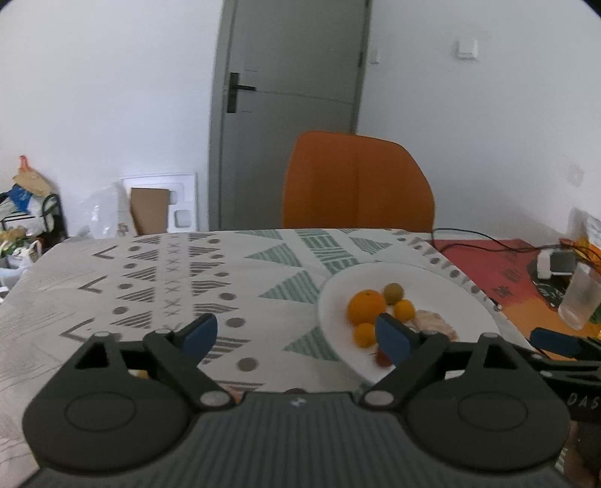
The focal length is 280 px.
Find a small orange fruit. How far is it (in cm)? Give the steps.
Location: (368, 304)
Endpoints: (351, 322), (380, 293)
Span in the image = √((380 − 351)² + (322 − 293)²) = 41 px
True span ≈ 4.2 cm
Distance = focal length × true span ÷ span in the image = 280 × 4.2 ÷ 41 = 28.7 cm
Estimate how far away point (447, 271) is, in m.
0.39
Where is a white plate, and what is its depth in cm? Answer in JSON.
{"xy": [431, 292], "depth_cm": 31.5}
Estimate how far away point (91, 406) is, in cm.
4.5
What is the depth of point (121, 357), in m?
0.07
